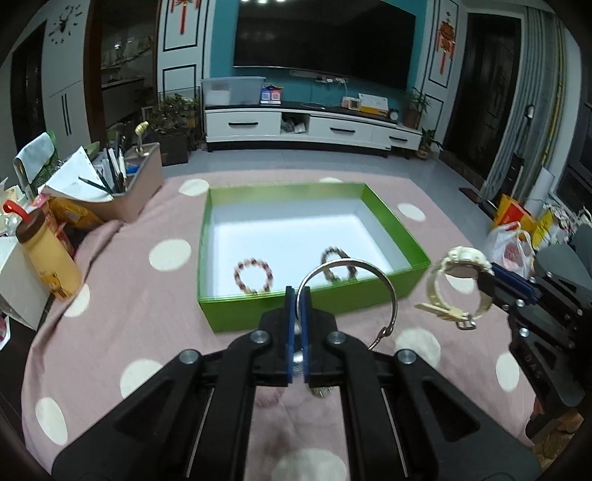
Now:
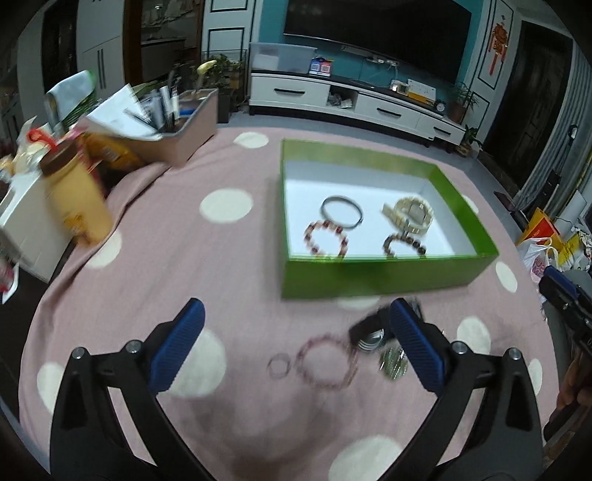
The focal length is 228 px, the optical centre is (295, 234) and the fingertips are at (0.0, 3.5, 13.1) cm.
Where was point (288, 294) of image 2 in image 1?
[217, 329]
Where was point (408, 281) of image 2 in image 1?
[338, 304]
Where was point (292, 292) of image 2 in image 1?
[219, 327]
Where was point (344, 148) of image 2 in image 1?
[270, 187]
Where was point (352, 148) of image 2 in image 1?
[278, 185]
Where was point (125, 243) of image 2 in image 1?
[92, 294]
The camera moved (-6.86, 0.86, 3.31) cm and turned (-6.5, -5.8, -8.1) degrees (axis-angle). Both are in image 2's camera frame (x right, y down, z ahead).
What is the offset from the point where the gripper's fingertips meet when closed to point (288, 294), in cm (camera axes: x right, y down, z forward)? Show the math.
Same point in image 1: (217, 329)
Lens distortion: too large to triangulate
Estimated depth: about 21.2 cm
Right of the camera = (x - centre x) * depth / focal length = (288 - 295) * 21.2 / 228 = -0.7 cm
Down from the camera = (y - centre y) * depth / focal length = (294 - 234) * 21.2 / 228 = 5.6 cm
From the fingertips = (right, down, depth) - fingertips = (-0.7, 5.6, 21.2) - (0.0, 3.5, 13.1) = (-0.7, 2.1, 8.1) cm
Between the fingers? no
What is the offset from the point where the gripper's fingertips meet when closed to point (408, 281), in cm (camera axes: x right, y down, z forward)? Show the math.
Same point in image 1: (338, 304)
Lens distortion: too large to triangulate
Estimated depth: about 21.3 cm
Right of the camera: about 11.7 cm
Down from the camera: about 4.9 cm
From the fingertips = (right, down, depth) - fingertips = (11.7, 4.9, 21.3) - (0.0, 3.5, 13.1) = (11.7, 1.4, 8.2) cm
Between the fingers? no
